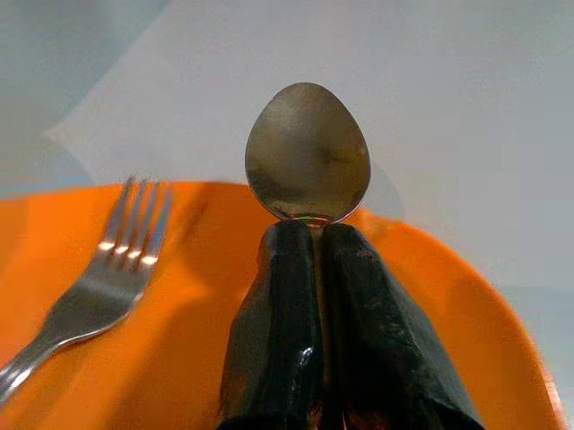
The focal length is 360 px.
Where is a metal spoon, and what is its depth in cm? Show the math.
Location: (308, 152)
Edges: (261, 112), (356, 207)
Size in the image = √((356 - 261)² + (207 - 112)²) = 134 px
True size ≈ 4.6 cm
Depth = focal length · true size / size in the image = 360 · 4.6 / 134 = 12.4 cm
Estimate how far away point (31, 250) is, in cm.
13.0
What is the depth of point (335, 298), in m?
0.072
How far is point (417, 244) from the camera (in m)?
0.133
